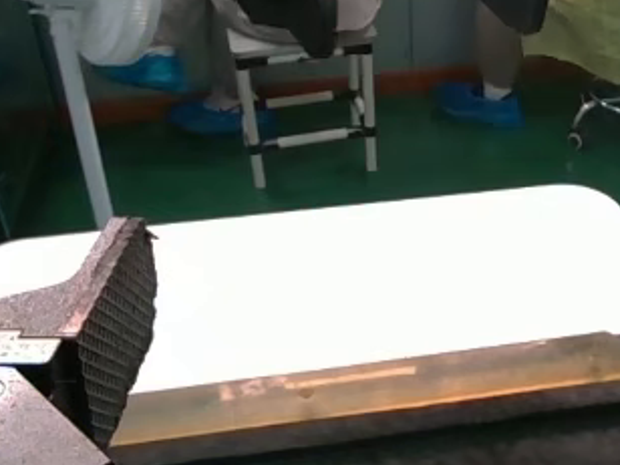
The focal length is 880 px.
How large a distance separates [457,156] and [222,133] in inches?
27.49

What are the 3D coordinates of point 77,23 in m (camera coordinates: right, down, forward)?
(-0.448, -0.409, 1.736)

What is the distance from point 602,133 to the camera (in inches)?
97.49

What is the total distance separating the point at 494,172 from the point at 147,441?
1909 mm

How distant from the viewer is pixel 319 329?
662 mm

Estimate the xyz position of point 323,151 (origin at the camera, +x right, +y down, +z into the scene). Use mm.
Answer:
(42, -229, 2479)

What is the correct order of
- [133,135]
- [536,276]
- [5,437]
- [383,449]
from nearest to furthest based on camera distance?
[5,437] → [383,449] → [536,276] → [133,135]

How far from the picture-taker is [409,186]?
7.572 ft

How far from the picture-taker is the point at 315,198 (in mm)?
2290

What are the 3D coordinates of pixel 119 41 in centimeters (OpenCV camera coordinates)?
(-35.6, -36.4, 168.6)

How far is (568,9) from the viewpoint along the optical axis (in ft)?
6.87

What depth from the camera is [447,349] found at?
2.070 feet

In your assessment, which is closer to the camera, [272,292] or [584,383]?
[584,383]

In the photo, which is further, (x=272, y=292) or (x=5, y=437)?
(x=272, y=292)

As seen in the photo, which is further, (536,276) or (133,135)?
(133,135)

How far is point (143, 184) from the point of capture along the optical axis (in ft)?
7.92

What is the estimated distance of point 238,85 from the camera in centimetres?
226.2

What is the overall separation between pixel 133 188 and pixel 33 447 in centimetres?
234.2

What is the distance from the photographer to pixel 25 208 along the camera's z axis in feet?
7.66

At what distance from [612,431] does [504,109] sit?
79.82 inches

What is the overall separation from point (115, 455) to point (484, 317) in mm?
281

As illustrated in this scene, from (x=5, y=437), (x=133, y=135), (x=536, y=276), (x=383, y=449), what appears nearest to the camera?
(x=5, y=437)

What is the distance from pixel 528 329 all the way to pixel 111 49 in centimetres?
126.1
